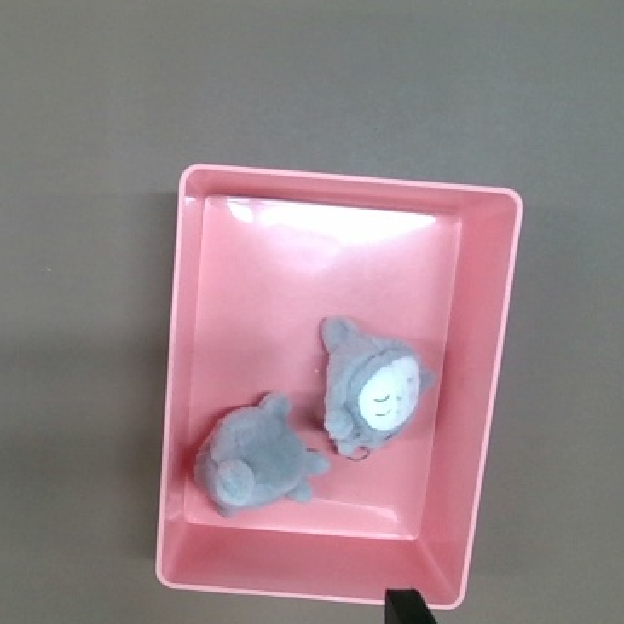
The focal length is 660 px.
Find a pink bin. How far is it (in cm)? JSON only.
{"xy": [282, 249], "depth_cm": 56.2}
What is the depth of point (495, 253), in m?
0.486
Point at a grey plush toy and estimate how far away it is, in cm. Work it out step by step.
Position in the image: (254, 462)
Endpoints: (210, 494), (298, 437)
Apparent size = √((298 − 210)² + (494 − 437)²) = 105 px
Actual size ≈ 8.7 cm
Depth = focal length × actual size ÷ apparent size = 660 × 8.7 ÷ 105 = 54.7 cm
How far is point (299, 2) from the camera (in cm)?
52.5
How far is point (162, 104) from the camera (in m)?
0.543
